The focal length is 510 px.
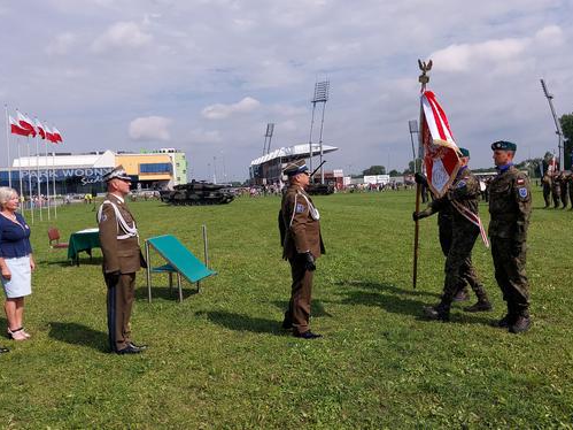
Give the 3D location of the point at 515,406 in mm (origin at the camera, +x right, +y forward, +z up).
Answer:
(1704, 3734, -1427)

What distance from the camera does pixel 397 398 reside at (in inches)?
158

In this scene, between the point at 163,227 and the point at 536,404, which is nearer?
the point at 536,404

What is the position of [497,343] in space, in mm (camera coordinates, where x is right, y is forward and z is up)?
(2152, 5111, -1305)

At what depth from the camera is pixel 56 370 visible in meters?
5.12

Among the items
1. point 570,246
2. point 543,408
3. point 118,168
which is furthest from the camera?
point 570,246

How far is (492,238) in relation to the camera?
5.68m

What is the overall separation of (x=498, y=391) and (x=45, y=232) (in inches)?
826

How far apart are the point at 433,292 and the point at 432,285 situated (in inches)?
18.0

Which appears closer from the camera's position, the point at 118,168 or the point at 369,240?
the point at 118,168

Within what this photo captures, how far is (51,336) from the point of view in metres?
6.37

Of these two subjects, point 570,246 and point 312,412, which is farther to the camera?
point 570,246

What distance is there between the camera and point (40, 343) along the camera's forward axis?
6.10m

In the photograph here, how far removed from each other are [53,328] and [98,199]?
61.3 meters

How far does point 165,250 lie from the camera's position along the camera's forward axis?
775cm

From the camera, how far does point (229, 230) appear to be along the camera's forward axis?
1829cm

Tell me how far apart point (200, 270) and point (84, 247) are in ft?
15.0

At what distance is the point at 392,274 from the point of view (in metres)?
9.01

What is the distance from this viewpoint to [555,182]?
915 inches

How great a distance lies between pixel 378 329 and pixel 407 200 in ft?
103

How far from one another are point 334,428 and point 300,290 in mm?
2145

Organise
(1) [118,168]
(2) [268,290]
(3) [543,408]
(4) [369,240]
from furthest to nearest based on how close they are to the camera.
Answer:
(4) [369,240] → (2) [268,290] → (1) [118,168] → (3) [543,408]

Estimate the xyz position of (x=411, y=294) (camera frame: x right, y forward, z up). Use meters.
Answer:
(1.84, 7.47, -1.18)
